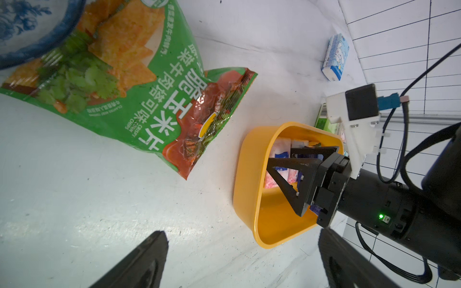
Question: Estimate the left/right move needed to align the gripper with the snack bag seen at x=124, y=79.
A: right by 81 mm
B: left by 81 mm
Answer: B

Question: If I'm the end effector, what's the offset to the blue-and-white dish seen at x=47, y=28 from my fingertips?
A: left by 103 mm, up by 101 mm, forward by 42 mm
B: right by 103 mm, down by 101 mm, forward by 42 mm
C: left by 103 mm, down by 101 mm, forward by 42 mm
D: right by 103 mm, up by 101 mm, forward by 42 mm
Answer: A

Question: In the end effector frame, what up/down move lines me up with the snack bag seen at x=124, y=79?
A: up by 75 mm
B: down by 75 mm
Answer: A

Question: How far does the hand have to reach forward to get level with the snack bag seen at x=124, y=79?
A: 37 mm
B: 144 mm
C: 58 mm
D: 92 mm
Answer: C

